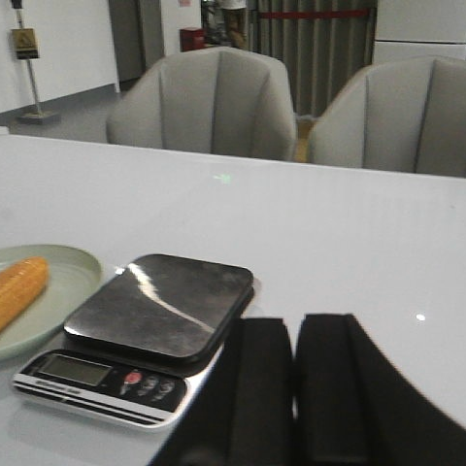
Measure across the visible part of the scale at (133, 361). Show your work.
Real size: about 19.2 cm
Edge pixels: (81, 413), (220, 264)
Size in pixels = sqrt((220 - 81)^2 + (413 - 264)^2) = 204 px
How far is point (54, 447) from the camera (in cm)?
35.0
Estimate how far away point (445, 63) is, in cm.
109.5
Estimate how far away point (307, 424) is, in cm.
7.8
